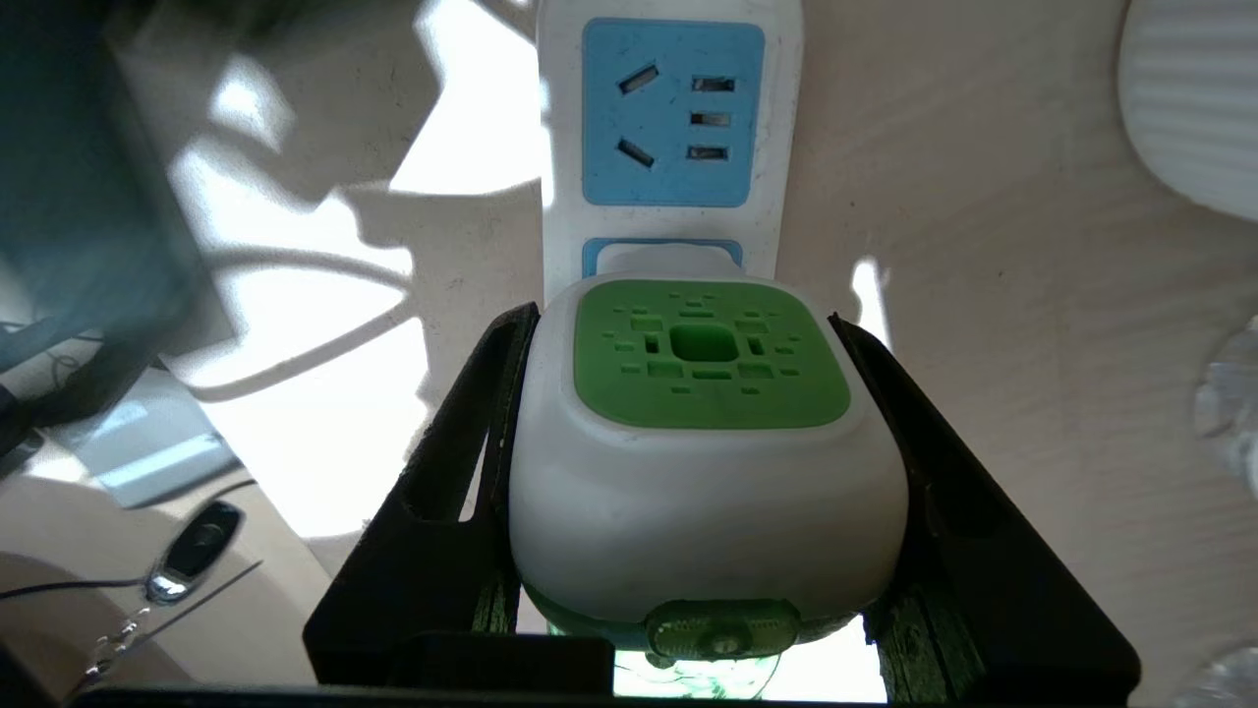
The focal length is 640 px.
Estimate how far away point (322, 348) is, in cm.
18.3
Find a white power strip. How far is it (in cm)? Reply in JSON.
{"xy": [578, 222], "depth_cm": 15.0}
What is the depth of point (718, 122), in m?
0.142
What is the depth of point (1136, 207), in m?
0.173
